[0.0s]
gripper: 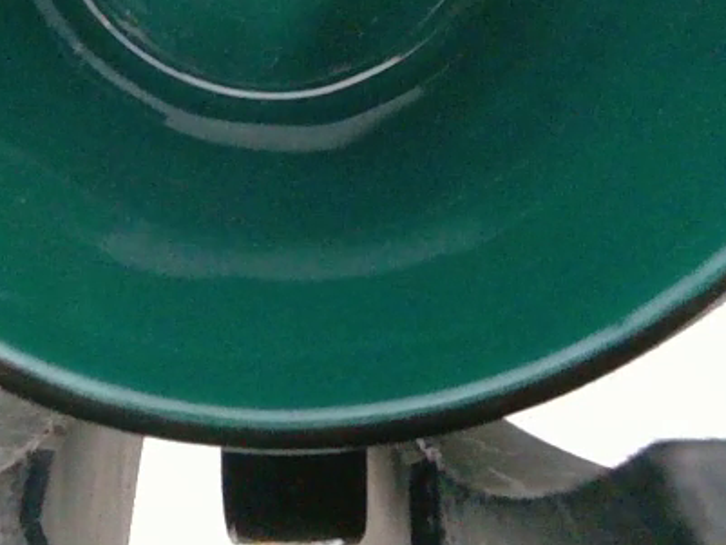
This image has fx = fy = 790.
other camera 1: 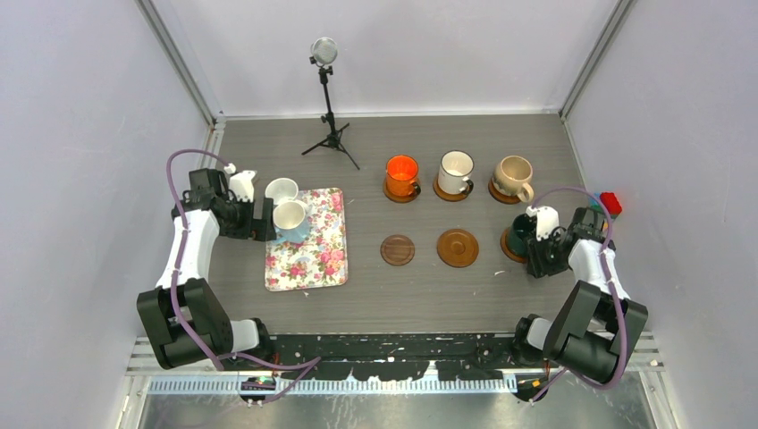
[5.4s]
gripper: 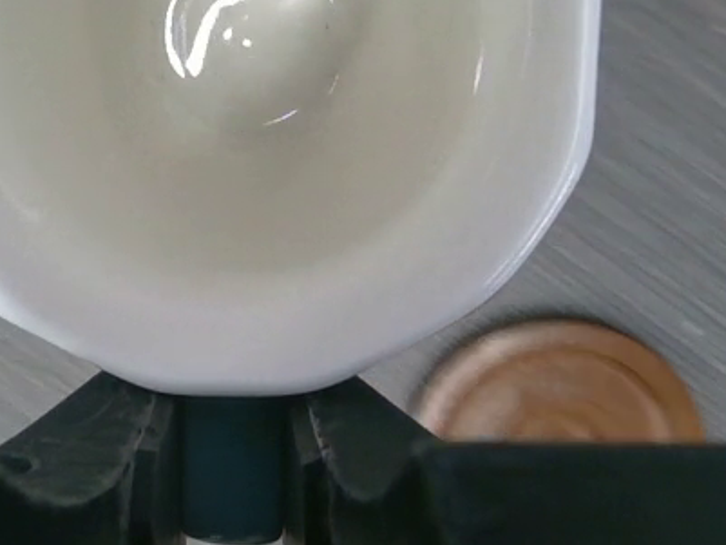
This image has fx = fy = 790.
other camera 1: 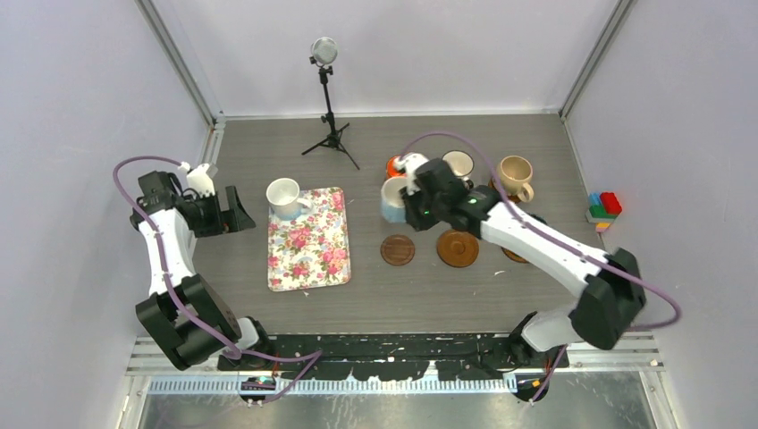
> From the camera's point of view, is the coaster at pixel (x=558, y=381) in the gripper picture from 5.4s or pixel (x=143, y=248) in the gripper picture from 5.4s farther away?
the coaster at pixel (x=558, y=381) in the gripper picture from 5.4s
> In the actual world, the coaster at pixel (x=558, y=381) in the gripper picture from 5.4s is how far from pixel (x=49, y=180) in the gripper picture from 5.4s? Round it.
25 cm
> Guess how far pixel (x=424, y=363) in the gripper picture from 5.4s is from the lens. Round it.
31 cm
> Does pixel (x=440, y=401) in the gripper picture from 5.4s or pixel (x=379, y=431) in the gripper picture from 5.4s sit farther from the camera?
pixel (x=440, y=401) in the gripper picture from 5.4s
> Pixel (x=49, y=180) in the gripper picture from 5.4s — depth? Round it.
9 cm
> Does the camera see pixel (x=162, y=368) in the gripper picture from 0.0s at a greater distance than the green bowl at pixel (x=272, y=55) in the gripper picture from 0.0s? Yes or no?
no
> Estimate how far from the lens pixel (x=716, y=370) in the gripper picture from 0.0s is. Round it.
18 cm
